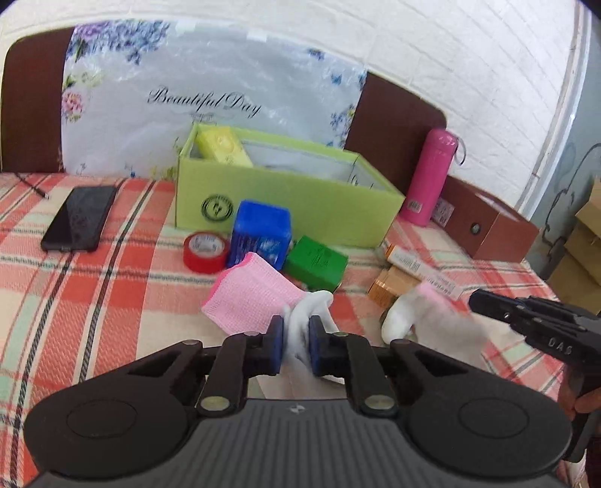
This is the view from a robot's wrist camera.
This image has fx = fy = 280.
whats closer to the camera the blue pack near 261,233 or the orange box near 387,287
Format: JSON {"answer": "blue pack"}
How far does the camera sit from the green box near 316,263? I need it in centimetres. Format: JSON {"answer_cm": 29.8}
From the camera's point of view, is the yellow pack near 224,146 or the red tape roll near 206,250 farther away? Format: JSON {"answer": "yellow pack"}
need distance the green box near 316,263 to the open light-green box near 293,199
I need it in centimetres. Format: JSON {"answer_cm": 7.6}
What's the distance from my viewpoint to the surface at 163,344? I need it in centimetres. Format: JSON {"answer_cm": 19.0}
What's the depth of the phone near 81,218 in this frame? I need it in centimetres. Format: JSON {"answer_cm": 25.4}
